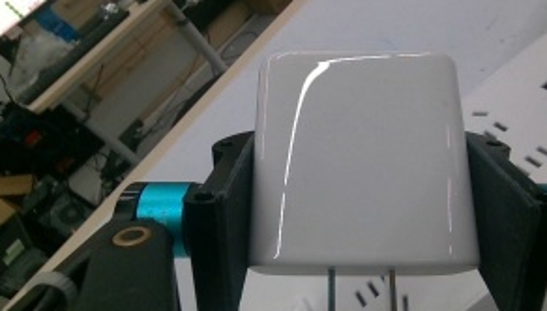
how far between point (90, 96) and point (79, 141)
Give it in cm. 38.3
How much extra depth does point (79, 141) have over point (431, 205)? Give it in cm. 249.5
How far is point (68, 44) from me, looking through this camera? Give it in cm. 155.9
